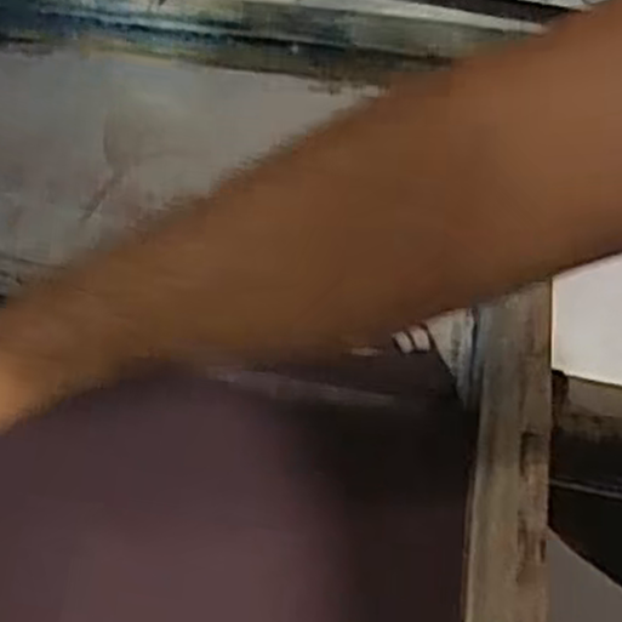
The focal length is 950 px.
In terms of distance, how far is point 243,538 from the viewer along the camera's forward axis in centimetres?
55.3

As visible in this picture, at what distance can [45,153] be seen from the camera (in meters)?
0.65

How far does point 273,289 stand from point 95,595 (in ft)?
0.89

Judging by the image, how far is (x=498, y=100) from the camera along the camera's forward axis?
1.042 feet

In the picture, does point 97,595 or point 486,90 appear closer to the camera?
point 486,90

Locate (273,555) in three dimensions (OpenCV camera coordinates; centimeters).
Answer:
(-2.3, 14.0, 55.7)

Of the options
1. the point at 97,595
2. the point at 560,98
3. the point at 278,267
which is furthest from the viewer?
the point at 97,595

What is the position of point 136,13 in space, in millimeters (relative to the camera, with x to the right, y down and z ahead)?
(-125, -214, 659)

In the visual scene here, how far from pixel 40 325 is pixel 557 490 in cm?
32.2

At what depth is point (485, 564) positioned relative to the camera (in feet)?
1.60

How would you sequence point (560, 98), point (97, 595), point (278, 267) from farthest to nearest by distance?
point (97, 595), point (278, 267), point (560, 98)

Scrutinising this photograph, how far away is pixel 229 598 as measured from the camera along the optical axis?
554mm

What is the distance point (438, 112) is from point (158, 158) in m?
0.35

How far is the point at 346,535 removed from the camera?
56.2 centimetres

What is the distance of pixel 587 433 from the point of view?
1.937ft

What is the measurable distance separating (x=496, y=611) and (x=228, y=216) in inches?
9.65

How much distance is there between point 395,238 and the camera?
33.5 centimetres

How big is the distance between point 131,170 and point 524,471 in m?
0.31

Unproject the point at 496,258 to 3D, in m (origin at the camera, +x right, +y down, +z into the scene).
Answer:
(0.063, -0.019, 0.340)

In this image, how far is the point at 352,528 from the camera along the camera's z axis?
56.1 centimetres

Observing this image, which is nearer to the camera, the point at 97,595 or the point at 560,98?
the point at 560,98

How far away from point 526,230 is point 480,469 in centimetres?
20.9

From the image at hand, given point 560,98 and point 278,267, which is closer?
point 560,98
